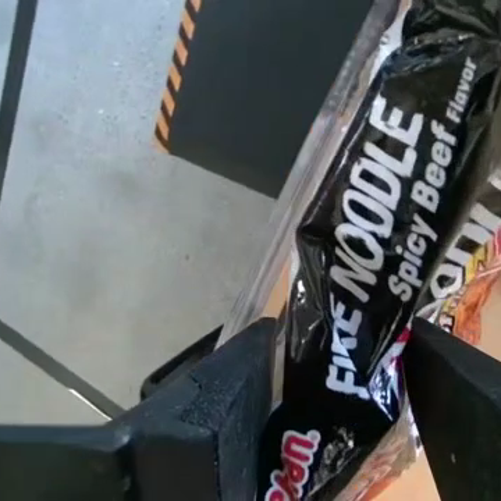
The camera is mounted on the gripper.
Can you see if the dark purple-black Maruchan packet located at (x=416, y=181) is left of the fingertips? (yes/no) No.
